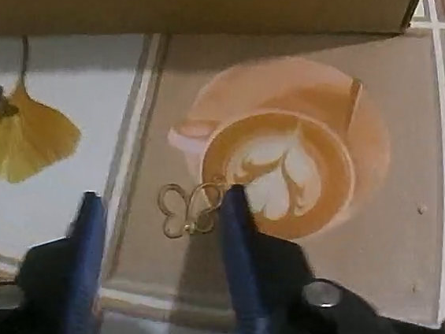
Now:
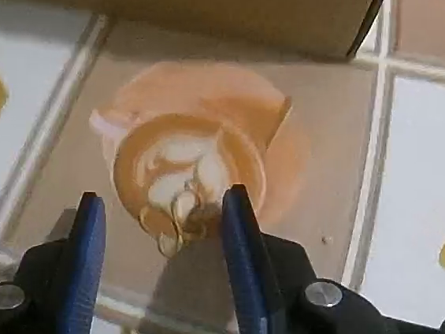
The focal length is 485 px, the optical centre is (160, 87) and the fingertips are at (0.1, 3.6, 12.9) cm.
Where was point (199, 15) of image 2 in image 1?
[253, 16]
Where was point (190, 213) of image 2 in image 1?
[287, 213]
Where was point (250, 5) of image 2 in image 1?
out of view
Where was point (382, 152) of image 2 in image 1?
out of view
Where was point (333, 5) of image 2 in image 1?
out of view
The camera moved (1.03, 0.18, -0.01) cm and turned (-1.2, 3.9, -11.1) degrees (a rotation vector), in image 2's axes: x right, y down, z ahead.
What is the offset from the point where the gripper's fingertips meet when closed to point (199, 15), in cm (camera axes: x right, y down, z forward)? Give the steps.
In image 1: (253, 16)
Lens distortion: small
With the camera's turn undone = (253, 16) rotated by (1.2, -3.9, 11.1) degrees = (232, 22)
Disparity in x = 232 - 199 = 33 px
Pixels from centre = 232 - 160 = 72 px
Depth = (focal length * move right - pixels from centre * move ahead) / disparity = (485 * 1.03 - 72 * (-0.01)) / 33 = (499.55 - (-0.72)) / 33 = 500.27 / 33 = 15.2 cm
Right of the camera = (x - centre x) * depth / focal length = (199 - 160) * 15.2 / 485 = 1.2 cm
Down from the camera = (y - centre y) * depth / focal length = (15 - 87) * 15.2 / 485 = -2.3 cm
From the fingertips = (right, down, depth) - fingertips = (1.2, -2.3, 15.2) - (0.1, 3.6, 12.9) = (1.1, -5.9, 2.3) cm
Between the fingers? no
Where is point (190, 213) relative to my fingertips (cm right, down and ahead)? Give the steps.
In image 1: (287, 213)
Lens distortion: too large to triangulate
Depth ~ 12.2 cm
Right of the camera = (x - centre x) * depth / focal length = (190 - 160) * 12.2 / 485 = 0.8 cm
Down from the camera = (y - centre y) * depth / focal length = (213 - 87) * 12.2 / 485 = 3.2 cm
From the fingertips = (right, down, depth) - fingertips = (0.8, 3.2, 12.2) - (0.1, 3.6, 12.9) = (0.7, -0.4, -0.7) cm
Between the fingers? yes
